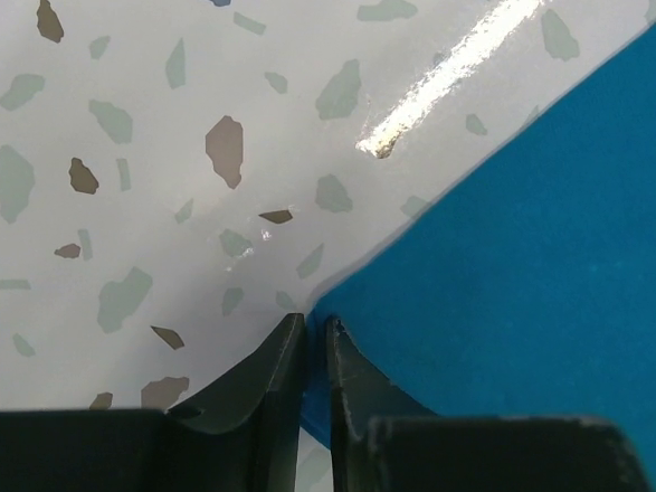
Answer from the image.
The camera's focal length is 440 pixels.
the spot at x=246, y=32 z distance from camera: 13.9 centimeters.
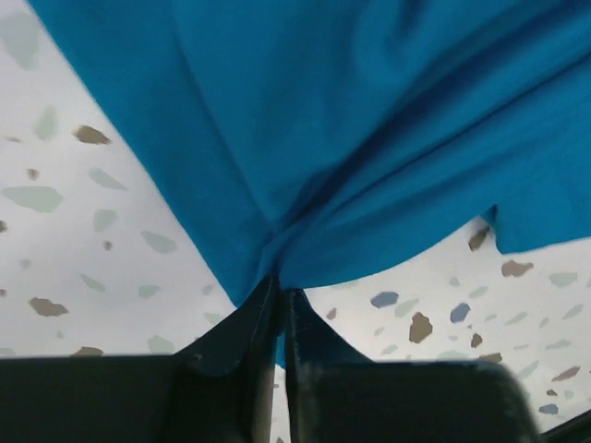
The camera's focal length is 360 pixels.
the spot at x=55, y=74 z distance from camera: 12.9 centimeters.
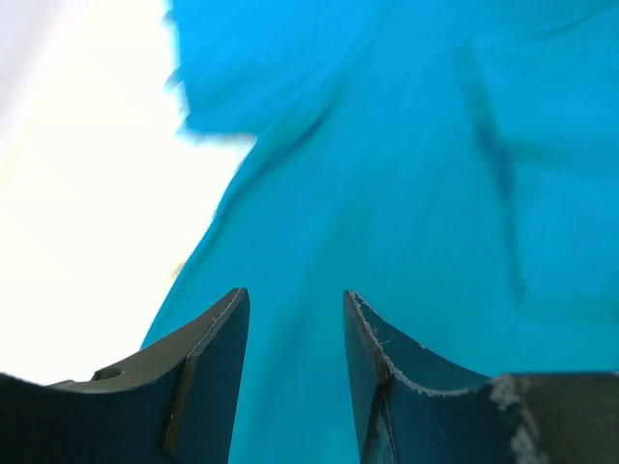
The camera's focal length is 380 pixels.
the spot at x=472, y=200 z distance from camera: 21.6 centimeters.
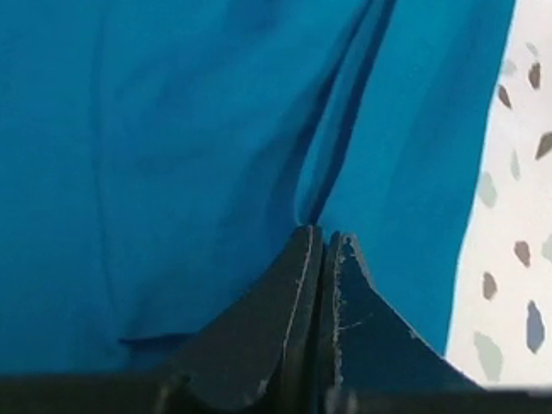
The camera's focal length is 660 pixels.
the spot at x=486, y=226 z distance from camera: 25.4 centimeters.
